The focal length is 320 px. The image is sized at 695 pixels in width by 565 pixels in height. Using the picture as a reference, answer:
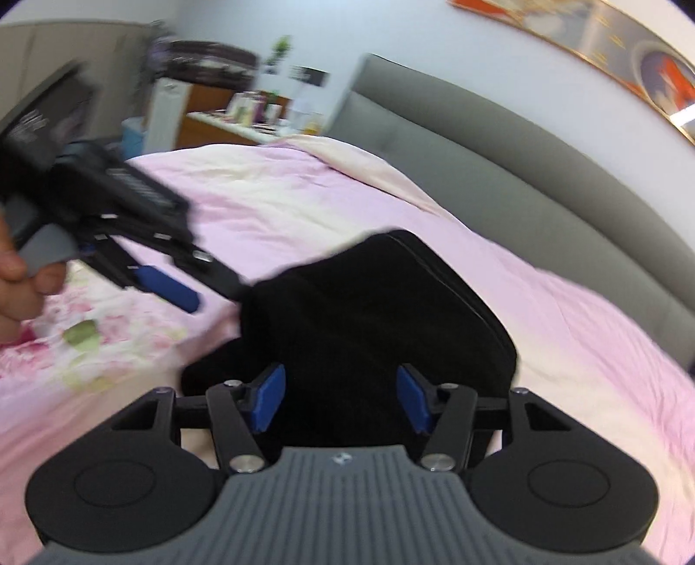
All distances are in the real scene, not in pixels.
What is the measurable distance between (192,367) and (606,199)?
139.3cm

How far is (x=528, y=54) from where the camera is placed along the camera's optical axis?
102.3 centimetres

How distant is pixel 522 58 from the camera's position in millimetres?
1046

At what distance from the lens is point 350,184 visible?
2.950ft

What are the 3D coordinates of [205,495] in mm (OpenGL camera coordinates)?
(-25, -36, -46)

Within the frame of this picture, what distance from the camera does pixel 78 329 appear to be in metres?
0.21

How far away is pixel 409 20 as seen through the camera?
4.094ft

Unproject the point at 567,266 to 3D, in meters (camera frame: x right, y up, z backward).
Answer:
(0.819, 0.089, -0.987)

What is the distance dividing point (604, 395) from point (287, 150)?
42.15 inches

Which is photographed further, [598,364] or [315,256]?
[598,364]

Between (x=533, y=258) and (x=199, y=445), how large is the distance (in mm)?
1188

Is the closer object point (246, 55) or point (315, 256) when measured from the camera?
point (315, 256)

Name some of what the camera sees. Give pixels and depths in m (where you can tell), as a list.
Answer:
- suitcase (204,61): 1.473 m
- pants (374,313)

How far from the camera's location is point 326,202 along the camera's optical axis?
2.335 ft

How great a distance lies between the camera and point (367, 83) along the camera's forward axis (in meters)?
1.36

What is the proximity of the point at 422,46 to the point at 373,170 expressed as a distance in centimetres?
97.3

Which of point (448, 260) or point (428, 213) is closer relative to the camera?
point (448, 260)

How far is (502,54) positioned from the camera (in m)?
1.09
